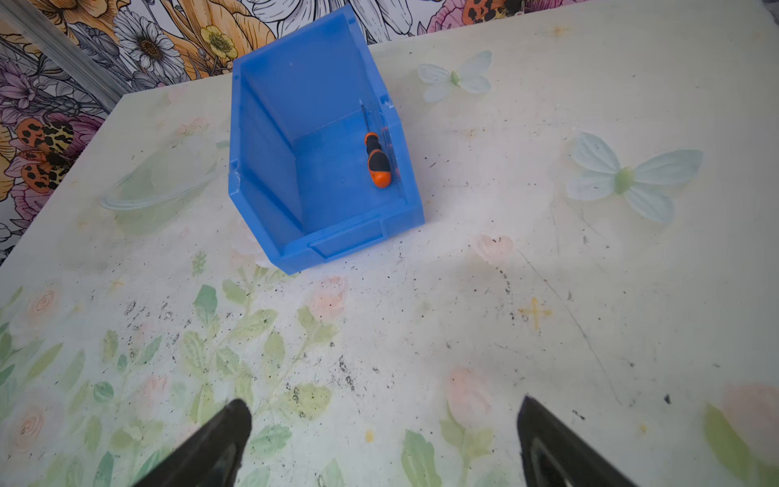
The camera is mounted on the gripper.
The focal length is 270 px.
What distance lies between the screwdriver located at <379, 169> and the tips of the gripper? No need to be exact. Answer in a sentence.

I'd put it at 26 cm.

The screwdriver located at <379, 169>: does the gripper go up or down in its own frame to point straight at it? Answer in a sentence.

Move the gripper up.

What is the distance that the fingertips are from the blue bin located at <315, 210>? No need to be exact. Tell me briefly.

Estimated at 29 cm.

